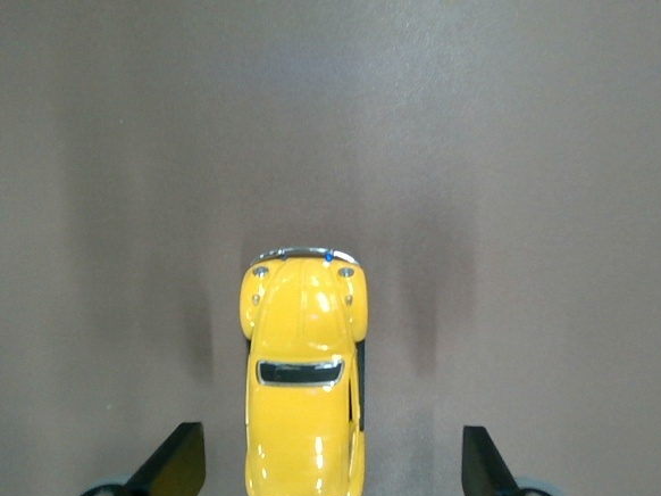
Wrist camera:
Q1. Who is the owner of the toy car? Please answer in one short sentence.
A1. The photo does not show who owns the toy car.

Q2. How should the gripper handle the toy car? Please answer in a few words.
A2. Grip both sides gently and evenly.

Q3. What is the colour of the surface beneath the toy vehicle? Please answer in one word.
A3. Grey

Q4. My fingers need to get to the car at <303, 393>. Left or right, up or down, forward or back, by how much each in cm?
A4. 1.0 cm to the left; 2.2 cm up; 1.5 cm back

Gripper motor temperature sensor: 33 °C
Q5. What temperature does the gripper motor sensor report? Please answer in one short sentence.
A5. The gripper motor sensor reports a temperature of 33 °C.

